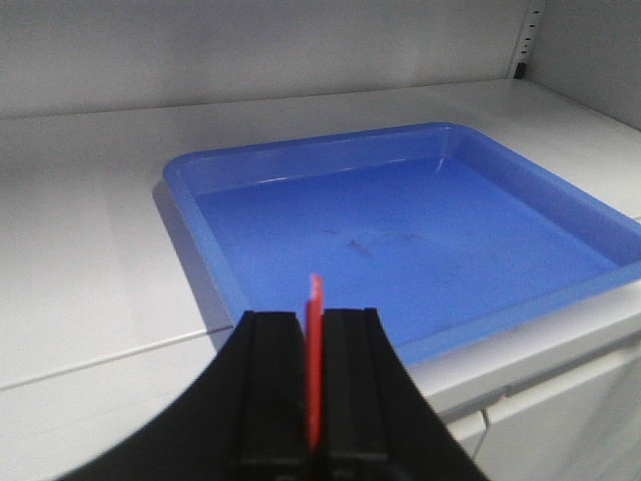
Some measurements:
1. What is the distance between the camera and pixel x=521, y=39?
around 75.8 cm
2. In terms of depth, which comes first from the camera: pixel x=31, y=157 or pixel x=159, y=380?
pixel x=159, y=380
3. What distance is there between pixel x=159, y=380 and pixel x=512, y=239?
around 29.1 cm
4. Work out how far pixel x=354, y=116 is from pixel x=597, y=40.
around 36.9 cm
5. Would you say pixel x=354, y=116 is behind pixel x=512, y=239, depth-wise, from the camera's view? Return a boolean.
true
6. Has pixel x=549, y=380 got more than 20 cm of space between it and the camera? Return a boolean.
true
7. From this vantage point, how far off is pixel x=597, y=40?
around 68.2 cm
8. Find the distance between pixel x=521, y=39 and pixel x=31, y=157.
around 68.6 cm
